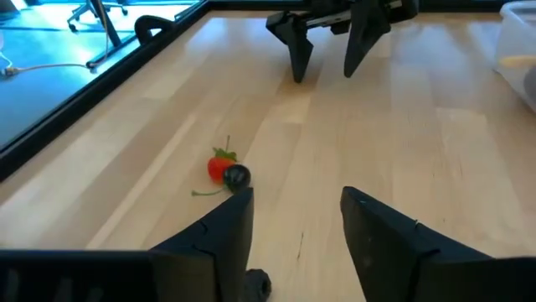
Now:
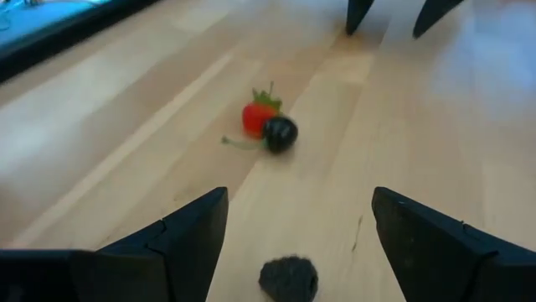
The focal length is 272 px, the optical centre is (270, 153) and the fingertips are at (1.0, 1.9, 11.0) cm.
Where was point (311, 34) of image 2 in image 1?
[260, 84]
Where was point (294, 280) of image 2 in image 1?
[250, 286]
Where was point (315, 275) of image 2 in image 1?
[267, 281]
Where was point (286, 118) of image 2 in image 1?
[240, 165]
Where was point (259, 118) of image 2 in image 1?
[220, 167]
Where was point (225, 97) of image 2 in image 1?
[193, 154]
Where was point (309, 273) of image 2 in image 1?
[261, 279]
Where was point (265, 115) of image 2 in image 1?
[224, 165]
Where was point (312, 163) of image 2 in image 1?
[265, 196]
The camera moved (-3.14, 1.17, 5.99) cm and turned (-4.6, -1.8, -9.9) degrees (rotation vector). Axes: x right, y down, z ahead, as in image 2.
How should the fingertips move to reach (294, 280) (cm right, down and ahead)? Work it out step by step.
Match in image 1: (250, 286)
Lens distortion: small
Corrected for the turn = (250, 286) rotated by (4.6, 1.8, 9.9) degrees = (239, 255)
Disparity in x = 239 - 294 = -55 px
Pixels from centre = 239 - 270 = -31 px
Depth = (focal length * move right - pixels from centre * move ahead) / disparity = (272 * (-3.14) - (-31) * 5.99) / (-55) = (-854.08 - (-185.69)) / (-55) = -668.39 / (-55) = 12.2 cm
Right of the camera = (x - centre x) * depth / focal length = (294 - 270) * 12.2 / 272 = 1.1 cm
Down from the camera = (y - centre y) * depth / focal length = (280 - 153) * 12.2 / 272 = 5.7 cm
From the fingertips = (right, down, depth) - fingertips = (1.1, 5.7, 12.2) - (1.0, 1.9, 11.0) = (0.1, 3.8, 1.2) cm
Between the fingers? no
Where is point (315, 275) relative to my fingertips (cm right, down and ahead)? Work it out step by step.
Match in image 1: (267, 281)
Lens distortion: small
Corrected for the turn = (267, 281) rotated by (4.6, 1.8, 9.9) degrees = (256, 254)
Disparity in x = 256 - 315 = -59 px
Pixels from centre = 256 - 270 = -14 px
Depth = (focal length * move right - pixels from centre * move ahead) / disparity = (272 * (-3.14) - (-14) * 5.99) / (-59) = (-854.08 - (-83.86)) / (-59) = -770.22 / (-59) = 13.1 cm
Right of the camera = (x - centre x) * depth / focal length = (315 - 270) * 13.1 / 272 = 2.2 cm
Down from the camera = (y - centre y) * depth / focal length = (275 - 153) * 13.1 / 272 = 5.9 cm
From the fingertips = (right, down, depth) - fingertips = (2.2, 5.9, 13.1) - (1.0, 1.9, 11.0) = (1.2, 4.0, 2.1) cm
Between the fingers? no
